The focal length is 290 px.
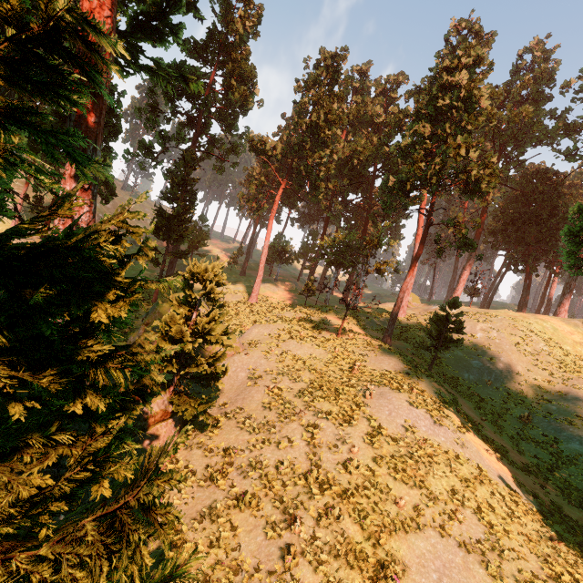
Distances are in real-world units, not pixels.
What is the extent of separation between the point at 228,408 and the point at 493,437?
54.0ft

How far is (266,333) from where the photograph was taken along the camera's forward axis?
921 inches

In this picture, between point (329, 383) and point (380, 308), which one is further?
point (380, 308)

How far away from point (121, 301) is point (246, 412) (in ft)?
40.3

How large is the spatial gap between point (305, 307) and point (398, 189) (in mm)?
15516

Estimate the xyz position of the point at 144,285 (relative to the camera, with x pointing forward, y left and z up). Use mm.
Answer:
(4672, 2358, 95)

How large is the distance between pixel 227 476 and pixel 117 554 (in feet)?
31.4

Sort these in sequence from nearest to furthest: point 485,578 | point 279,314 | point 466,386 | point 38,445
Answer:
1. point 38,445
2. point 485,578
3. point 466,386
4. point 279,314

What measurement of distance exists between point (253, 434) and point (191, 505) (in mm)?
3606

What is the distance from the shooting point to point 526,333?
2906cm

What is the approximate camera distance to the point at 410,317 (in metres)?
33.9

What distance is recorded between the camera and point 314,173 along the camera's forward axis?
34.9 metres

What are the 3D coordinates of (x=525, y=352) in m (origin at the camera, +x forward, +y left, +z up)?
(27.09, -21.72, -5.63)

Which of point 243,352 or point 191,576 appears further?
point 243,352

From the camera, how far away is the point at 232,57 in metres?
33.2

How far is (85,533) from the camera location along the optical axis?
10.6ft

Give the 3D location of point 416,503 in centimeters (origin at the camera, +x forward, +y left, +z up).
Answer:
(1092, -469, -794)

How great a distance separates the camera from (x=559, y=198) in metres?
43.5

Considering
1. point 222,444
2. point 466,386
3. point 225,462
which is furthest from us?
point 466,386

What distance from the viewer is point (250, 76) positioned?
109 ft

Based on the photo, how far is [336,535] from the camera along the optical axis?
31.4 ft

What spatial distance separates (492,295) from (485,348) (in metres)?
25.9

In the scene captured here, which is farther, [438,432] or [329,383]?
[329,383]
